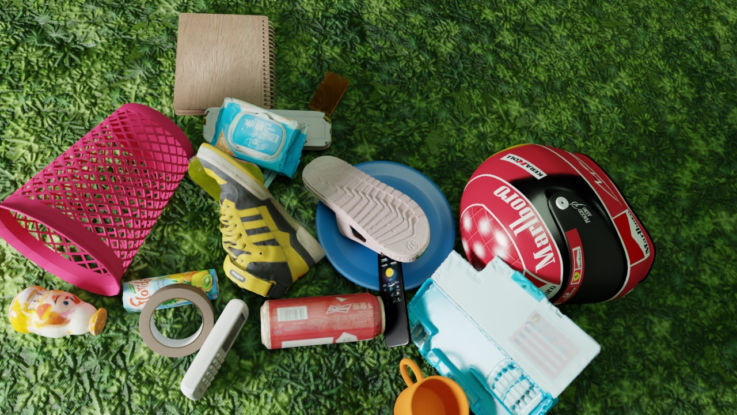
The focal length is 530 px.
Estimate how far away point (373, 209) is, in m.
0.769
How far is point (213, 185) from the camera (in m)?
0.765
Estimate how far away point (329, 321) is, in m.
0.710
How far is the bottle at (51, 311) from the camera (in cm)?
69.5
